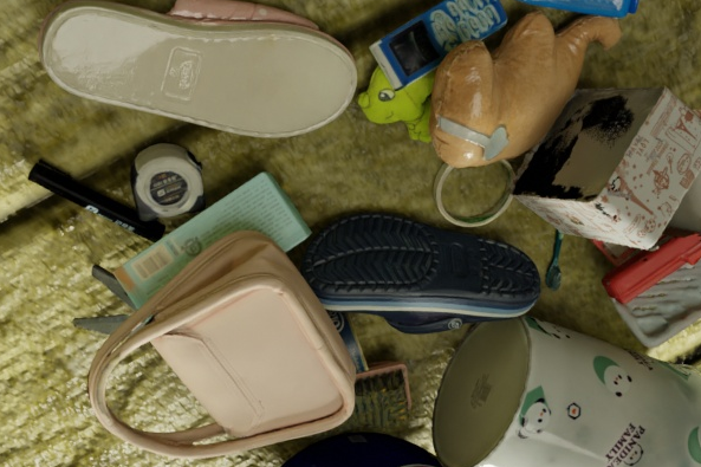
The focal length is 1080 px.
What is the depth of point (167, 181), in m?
0.984
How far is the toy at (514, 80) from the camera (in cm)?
102.2
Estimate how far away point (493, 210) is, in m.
1.099
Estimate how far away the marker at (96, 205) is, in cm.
100.1
